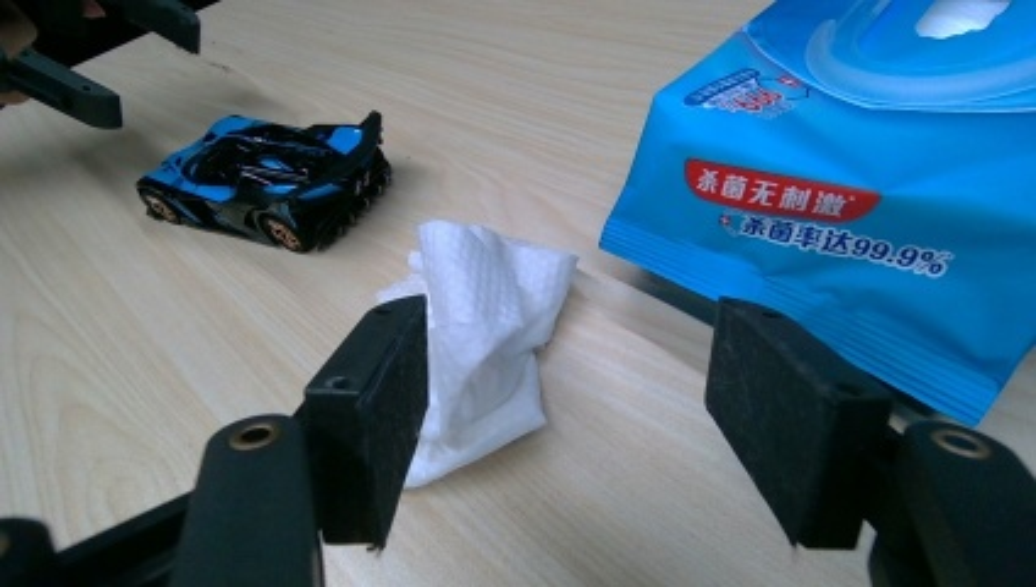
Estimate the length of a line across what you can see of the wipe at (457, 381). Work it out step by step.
Real size ≈ 7.9 cm
Endpoints: (438, 479), (487, 229)
Size in pixels = sqrt((487 - 438)^2 + (479 - 229)^2) = 255 px
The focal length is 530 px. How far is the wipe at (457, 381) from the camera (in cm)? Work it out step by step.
Depth = focal length * real size / size in pixels = 530 * 7.9 / 255 = 16.4 cm
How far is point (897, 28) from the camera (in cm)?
17.0
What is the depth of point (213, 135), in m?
0.28
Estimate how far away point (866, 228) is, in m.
0.13
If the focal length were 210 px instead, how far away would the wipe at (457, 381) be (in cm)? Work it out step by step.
Depth = focal length * real size / size in pixels = 210 * 7.9 / 255 = 6.5 cm
